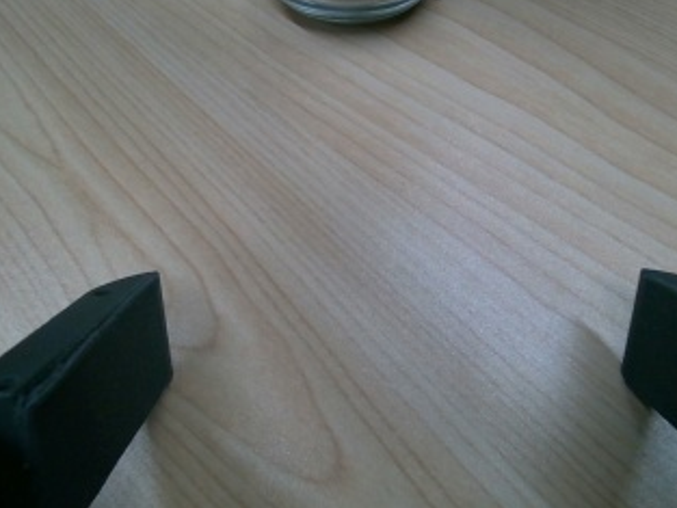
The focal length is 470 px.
**Question:** which is nearer, the spot at pixel 457,91 or the spot at pixel 383,459
**Answer:** spot at pixel 383,459

**Question:** What is the true 3D distance from the spot at pixel 383,459 to the spot at pixel 457,91? Answer in inches. Number only.
**Answer:** 5.0

**Question:** What's the as-the-crow-flies distance from the spot at pixel 658,478 to the spot at pixel 634,91? Answer in inches. Number only.
**Answer:** 5.2

**Question:** What's the distance from my viewpoint to the spot at pixel 319,273? Answer in inches. Number only.
**Answer:** 5.5

**Question:** Give me the range from the camera to the spot at pixel 658,478. Answer in inches. Number only.
**Answer:** 4.4

